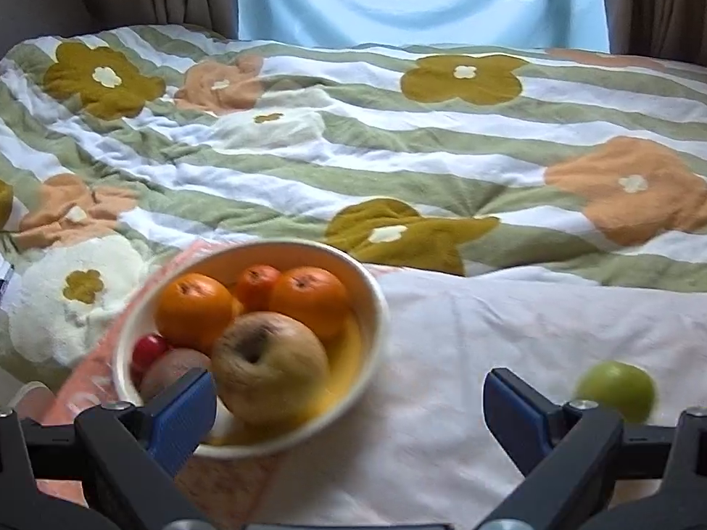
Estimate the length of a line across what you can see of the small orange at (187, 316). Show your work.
Physical size ≈ 5.7 cm
Endpoints: (169, 343), (214, 280)
Size in the image = √((214 − 169)² + (343 − 280)²) = 77 px
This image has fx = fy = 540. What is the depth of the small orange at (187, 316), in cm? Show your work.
Depth = focal length × physical size / size in the image = 540 × 5.7 / 77 = 40.0 cm
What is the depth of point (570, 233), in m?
0.699
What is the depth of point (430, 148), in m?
0.934
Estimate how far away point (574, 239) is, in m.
0.695
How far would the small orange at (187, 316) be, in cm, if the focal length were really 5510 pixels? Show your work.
Depth = focal length × physical size / size in the image = 5510 × 5.7 / 77 = 407.9 cm
